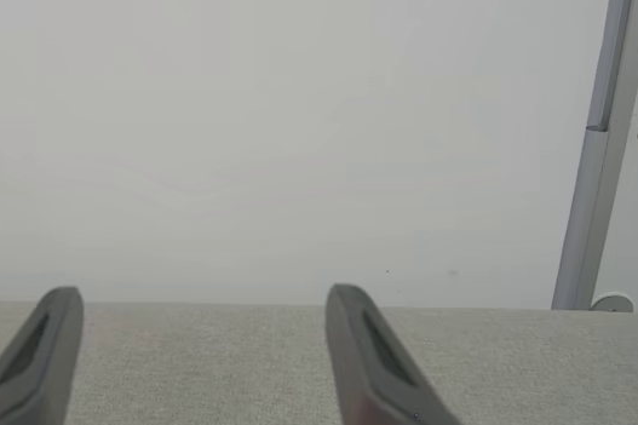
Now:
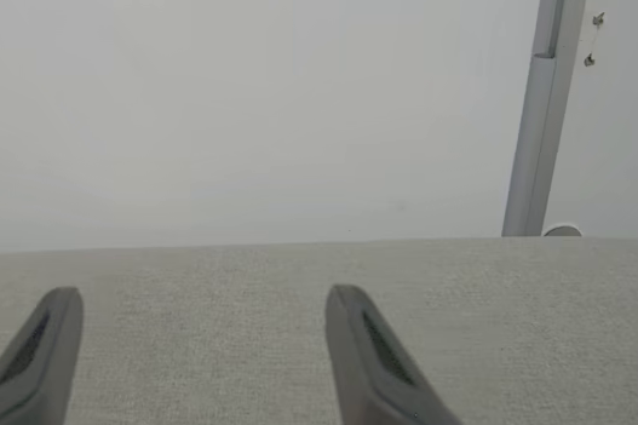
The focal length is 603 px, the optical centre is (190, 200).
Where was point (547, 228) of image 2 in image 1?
[599, 297]
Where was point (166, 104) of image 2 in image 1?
[222, 164]
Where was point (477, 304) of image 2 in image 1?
[533, 383]
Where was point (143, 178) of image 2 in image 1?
[197, 233]
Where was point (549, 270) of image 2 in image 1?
[604, 350]
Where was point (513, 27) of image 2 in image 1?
[567, 101]
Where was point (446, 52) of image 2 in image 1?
[499, 124]
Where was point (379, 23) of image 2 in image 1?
[433, 94]
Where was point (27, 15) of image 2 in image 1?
[95, 77]
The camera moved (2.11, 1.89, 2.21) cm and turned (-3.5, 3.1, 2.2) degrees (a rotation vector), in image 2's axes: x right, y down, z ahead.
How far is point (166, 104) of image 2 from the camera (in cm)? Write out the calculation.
In image 1: (222, 164)
Lens distortion: small
With the camera's turn undone = (222, 164) rotated by (3.5, -3.1, -2.2) degrees = (187, 126)
Parallax in y = 126 - 104 = 22 px
Pixels from centre = 126 - 200 = -74 px
Depth = (focal length × move down - pixels from centre × move ahead) / parallax = (603 × 1.89 - (-74) × 2.21) / 22 = (1139.67 - (-163.54)) / 22 = 1303.21 / 22 = 59.2 cm
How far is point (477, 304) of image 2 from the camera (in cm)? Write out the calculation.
In image 1: (533, 383)
Lens distortion: small
With the camera's turn undone = (533, 383) rotated by (3.5, -3.1, -2.2) degrees = (492, 327)
Parallax in y = 327 - 304 = 23 px
Pixels from centre = 327 - 200 = 127 px
Depth = (focal length × move down - pixels from centre × move ahead) / parallax = (603 × 1.89 - 127 × 2.21) / 23 = (1139.67 - 280.67) / 23 = 859 / 23 = 37.3 cm
